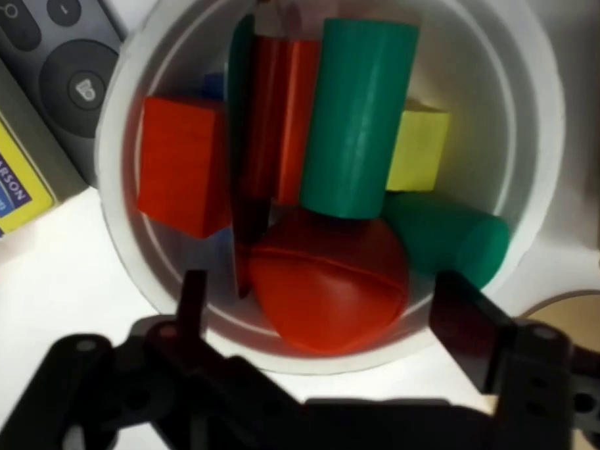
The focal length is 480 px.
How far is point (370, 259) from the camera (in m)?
0.163
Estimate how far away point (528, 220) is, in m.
0.171
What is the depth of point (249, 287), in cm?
19.4
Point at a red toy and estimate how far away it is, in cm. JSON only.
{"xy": [182, 198], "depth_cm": 15.6}
